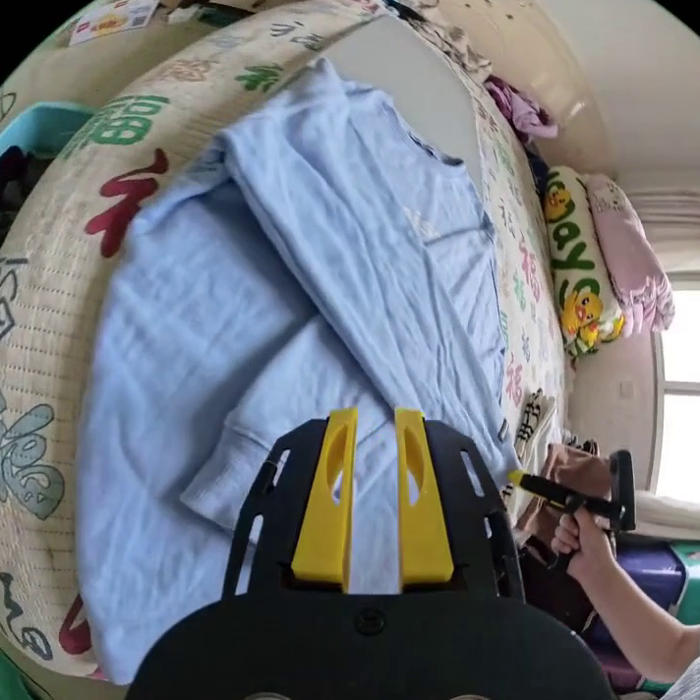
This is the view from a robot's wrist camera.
### Not the pixel distance, the real one: how far is the point at (160, 267) from the point at (139, 358)?
a) 6.9 cm
b) 2.4 cm
c) 4.1 cm
d) 11.8 cm
a)

### the point at (160, 267) further than 30 cm from cam
a) No
b) Yes
a)

### How far is the point at (384, 497) from where the picture was taken?
a) 13.3 cm
b) 29.2 cm
b)

### I want to know how far the point at (228, 232) is from the point at (384, 497).
a) 48.0 cm
b) 32.1 cm
c) 21.4 cm
b)

